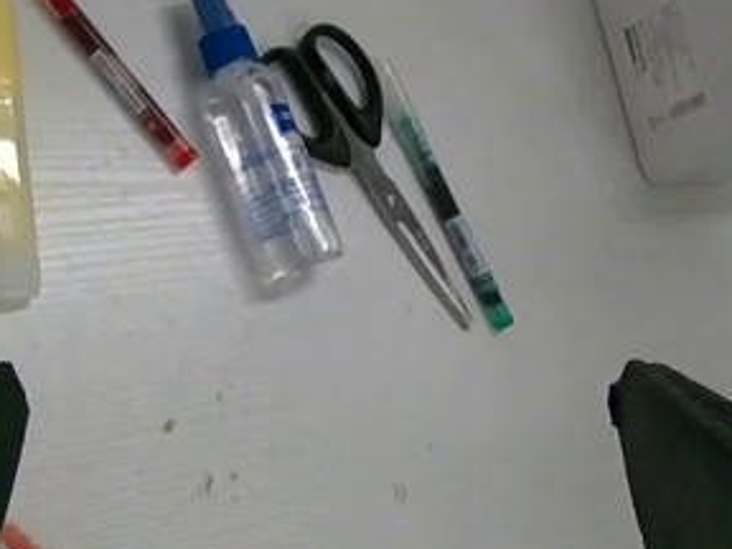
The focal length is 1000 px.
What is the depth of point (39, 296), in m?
0.36
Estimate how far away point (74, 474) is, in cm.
35.6
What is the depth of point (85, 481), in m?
0.36
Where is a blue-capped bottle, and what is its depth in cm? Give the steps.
Pixel: (275, 194)
Edge pixels: (211, 143), (292, 114)
Size in the image = sqrt((292 - 211)**2 + (143 - 114)**2) = 86 px
Actual size ~ 3.6 cm
Distance = focal length * actual size / size in the image = 1000 * 3.6 / 86 = 41.9 cm
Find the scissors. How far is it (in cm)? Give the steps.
Pixel: (346, 120)
Edge pixels: (304, 36), (433, 293)
Size in the image = sqrt((433 - 304)**2 + (293 - 36)**2) = 288 px
Actual size ~ 13.2 cm
Distance = focal length * actual size / size in the image = 1000 * 13.2 / 288 = 45.8 cm
